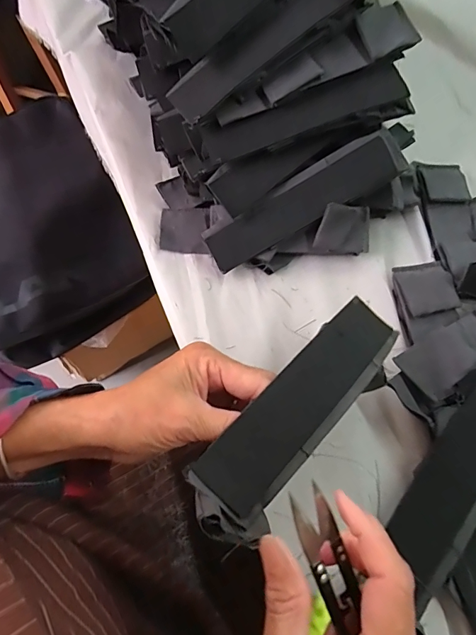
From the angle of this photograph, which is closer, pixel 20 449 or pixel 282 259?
pixel 20 449

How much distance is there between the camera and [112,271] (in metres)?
0.83

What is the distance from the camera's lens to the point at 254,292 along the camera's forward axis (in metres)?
0.39

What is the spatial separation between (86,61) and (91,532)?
544 mm

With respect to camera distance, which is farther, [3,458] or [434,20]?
[434,20]

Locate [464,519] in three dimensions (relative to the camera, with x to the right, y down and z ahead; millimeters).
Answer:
(157, 141, 291)

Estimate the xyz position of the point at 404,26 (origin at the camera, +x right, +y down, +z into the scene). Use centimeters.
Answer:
(15.1, -26.4, 38.0)

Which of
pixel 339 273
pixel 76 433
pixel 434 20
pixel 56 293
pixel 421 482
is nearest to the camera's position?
pixel 76 433

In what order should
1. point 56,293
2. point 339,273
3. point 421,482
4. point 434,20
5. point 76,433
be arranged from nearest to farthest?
point 76,433
point 421,482
point 339,273
point 434,20
point 56,293

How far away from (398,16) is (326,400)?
36.2 centimetres

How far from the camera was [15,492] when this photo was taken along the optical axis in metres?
0.33

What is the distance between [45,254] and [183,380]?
0.65 metres

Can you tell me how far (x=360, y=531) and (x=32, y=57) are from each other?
1.49m

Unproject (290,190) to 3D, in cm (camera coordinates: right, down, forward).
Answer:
(4.8, -11.8, 38.7)

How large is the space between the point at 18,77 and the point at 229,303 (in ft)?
4.60

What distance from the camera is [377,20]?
0.38 meters

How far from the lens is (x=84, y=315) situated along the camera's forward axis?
0.75 meters

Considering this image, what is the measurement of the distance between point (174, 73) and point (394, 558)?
402 mm

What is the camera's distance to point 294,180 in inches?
15.22

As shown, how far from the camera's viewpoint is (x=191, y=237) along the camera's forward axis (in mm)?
409

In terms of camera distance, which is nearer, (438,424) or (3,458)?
(3,458)

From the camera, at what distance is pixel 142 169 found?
0.45m

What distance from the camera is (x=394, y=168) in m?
0.39
